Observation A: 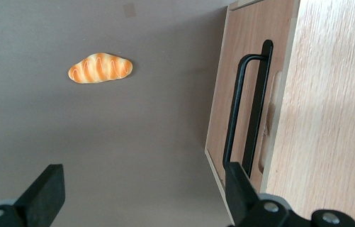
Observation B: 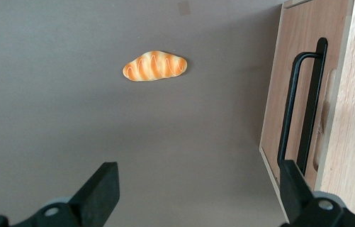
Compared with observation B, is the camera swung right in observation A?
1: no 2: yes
2
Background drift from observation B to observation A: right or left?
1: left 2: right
1
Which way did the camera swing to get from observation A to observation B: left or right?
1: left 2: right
1
